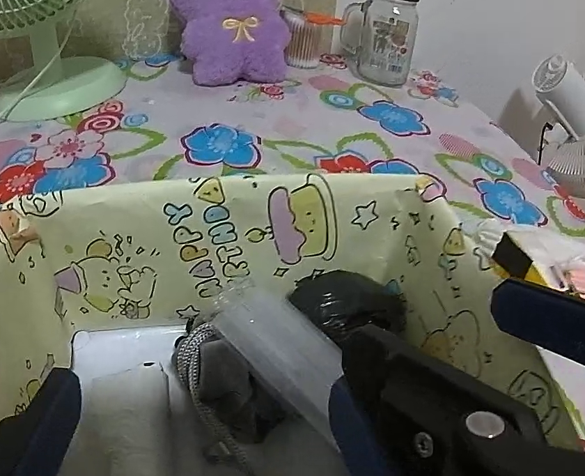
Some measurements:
<question>Locate the yellow cartoon-paper box and estimate the distance from the camera (m). Return JSON.</question>
<answer>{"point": [197, 235], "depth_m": 0.18}</answer>
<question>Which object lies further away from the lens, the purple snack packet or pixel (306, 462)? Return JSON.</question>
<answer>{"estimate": null}</answer>
<question>Estimate depth: pixel (136, 24). Give it in m. Roughly is fine. Return JSON.</question>
<answer>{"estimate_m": 0.54}</answer>
